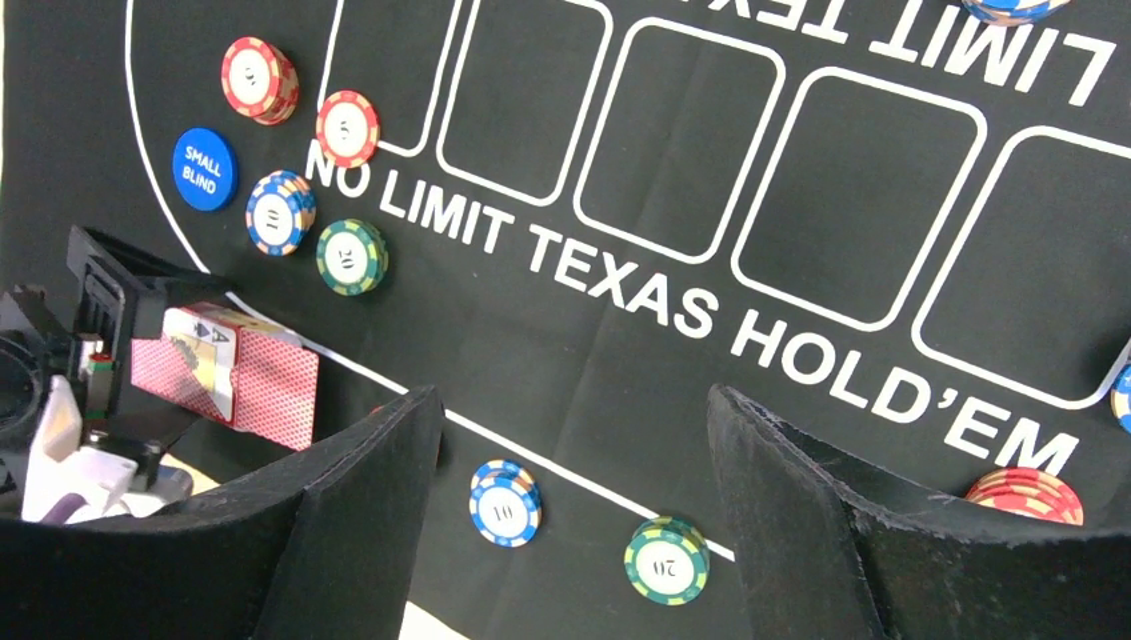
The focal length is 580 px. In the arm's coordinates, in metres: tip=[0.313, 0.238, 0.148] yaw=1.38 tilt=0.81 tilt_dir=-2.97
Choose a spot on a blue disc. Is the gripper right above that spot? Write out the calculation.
Blue disc: at (206, 174)
Going straight down, the gripper lands at: (669, 363)
Gap right in the picture ~ -0.277 m
Gap up in the picture ~ 0.104 m
Picture right, in the arm's axes = (cos(yaw), sin(yaw)) = (cos(1.38), sin(1.38)) = (0.190, 0.982)
Picture up, in the arm's axes = (-sin(yaw), cos(yaw)) = (-0.982, 0.190)
Move = gap right * picture right + gap up * picture up = -0.277 * (0.190, 0.982) + 0.104 * (-0.982, 0.190) = (-0.155, -0.252) m
New position = tip + move = (0.313, 0.238) + (-0.155, -0.252) = (0.158, -0.014) m
Length of the move = sqrt((-0.155)**2 + (-0.252)**2) = 0.296 m
Lined up (within 0.02 m)? 0.296 >= 0.02, so no
